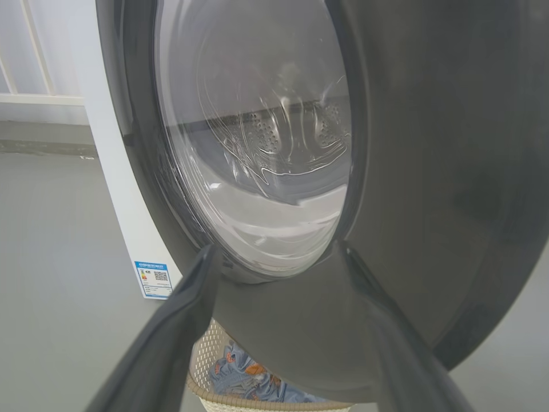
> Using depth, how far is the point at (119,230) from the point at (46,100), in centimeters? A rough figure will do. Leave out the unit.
85
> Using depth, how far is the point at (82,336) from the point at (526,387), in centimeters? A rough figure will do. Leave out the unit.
93
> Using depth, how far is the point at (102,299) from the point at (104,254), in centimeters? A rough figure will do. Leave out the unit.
17
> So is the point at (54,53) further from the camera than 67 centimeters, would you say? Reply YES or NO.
YES
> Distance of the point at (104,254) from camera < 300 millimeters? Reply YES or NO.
NO
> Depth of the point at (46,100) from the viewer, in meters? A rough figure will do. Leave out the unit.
1.28
